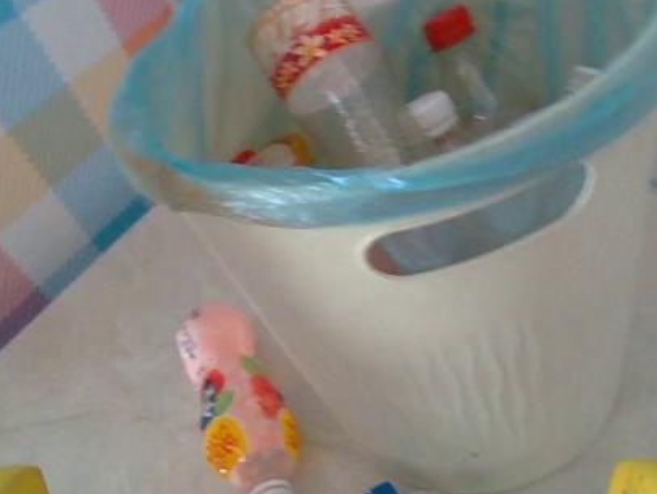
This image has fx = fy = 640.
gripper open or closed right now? It looks open, with the yellow tips far apart at the two bottom corners.
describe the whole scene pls A white bin with a handle slot and a translucent blue liner stands on a pale floor, with several clear plastic bottles inside. A pink bottle decorated with fruit lies on the floor beside it. A multicoloured checked cloth is at the upper left.
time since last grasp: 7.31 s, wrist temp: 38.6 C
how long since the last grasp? 7.31 s
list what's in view A white bin with a blue liner holding plastic bottles, a pink bottle with fruit pictures on the floor, a checked cloth, and yellow tips at the bottom corners.
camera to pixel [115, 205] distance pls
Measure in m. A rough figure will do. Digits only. 0.82
